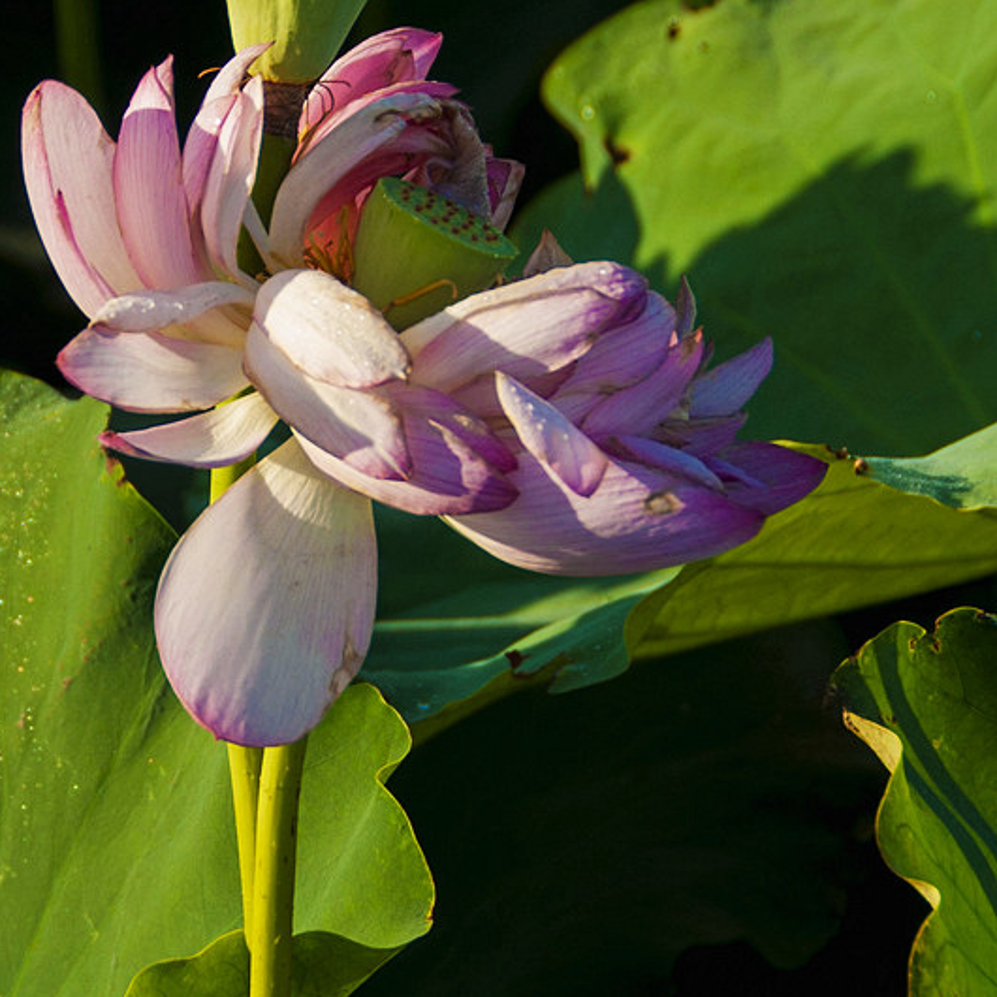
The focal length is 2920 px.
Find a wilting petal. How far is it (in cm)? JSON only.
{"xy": [269, 602], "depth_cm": 84.1}
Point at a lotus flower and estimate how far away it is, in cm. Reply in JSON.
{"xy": [365, 373], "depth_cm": 81.4}
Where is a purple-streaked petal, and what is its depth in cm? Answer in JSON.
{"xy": [612, 523], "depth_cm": 82.2}
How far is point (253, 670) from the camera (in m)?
0.834
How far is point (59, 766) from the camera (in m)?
1.114
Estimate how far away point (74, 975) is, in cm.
109.2
